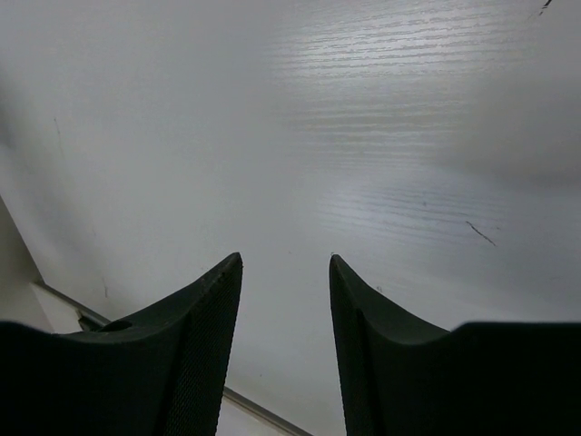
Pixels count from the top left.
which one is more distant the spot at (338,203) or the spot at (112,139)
the spot at (112,139)

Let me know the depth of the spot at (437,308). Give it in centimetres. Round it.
about 20 cm

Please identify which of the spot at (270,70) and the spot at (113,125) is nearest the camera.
the spot at (270,70)

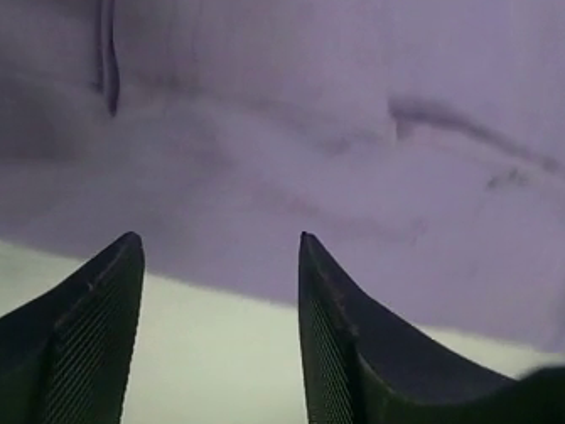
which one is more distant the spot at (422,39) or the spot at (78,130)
the spot at (422,39)

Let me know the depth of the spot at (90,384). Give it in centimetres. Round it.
about 10 cm

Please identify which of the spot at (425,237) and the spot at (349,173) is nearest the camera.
the spot at (349,173)

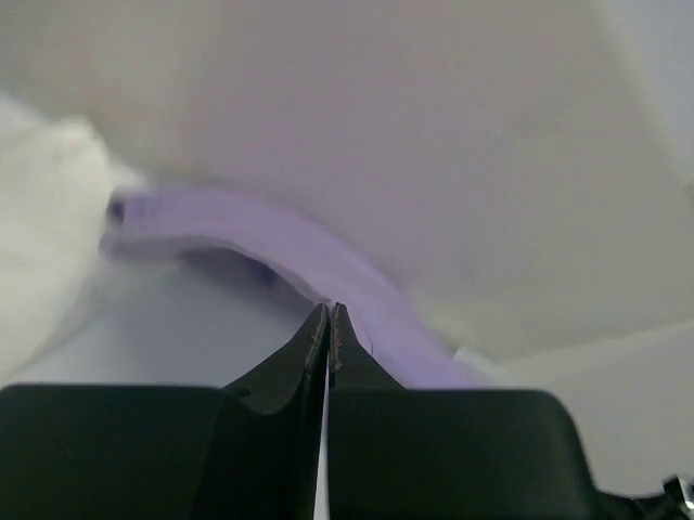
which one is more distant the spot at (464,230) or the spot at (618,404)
the spot at (618,404)

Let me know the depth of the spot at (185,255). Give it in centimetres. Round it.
about 60 cm

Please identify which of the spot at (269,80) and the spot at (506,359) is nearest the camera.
the spot at (269,80)

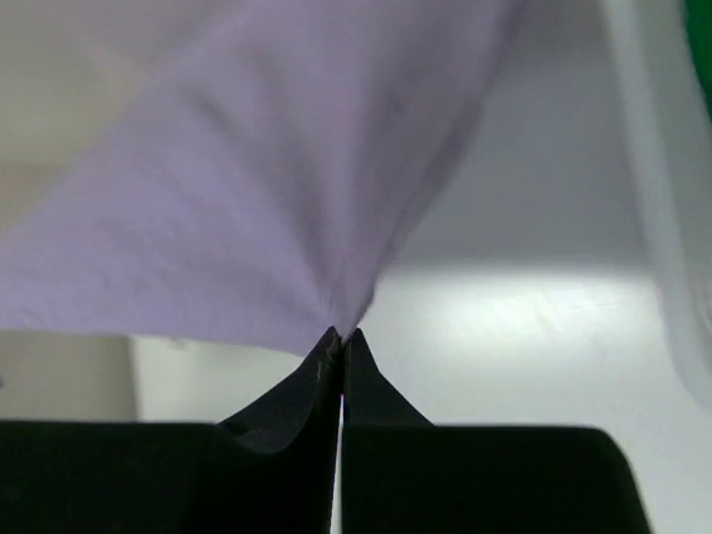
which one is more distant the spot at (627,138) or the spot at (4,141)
the spot at (4,141)

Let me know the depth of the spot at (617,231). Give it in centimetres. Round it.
about 35 cm

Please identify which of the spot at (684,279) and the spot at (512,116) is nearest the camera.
the spot at (684,279)

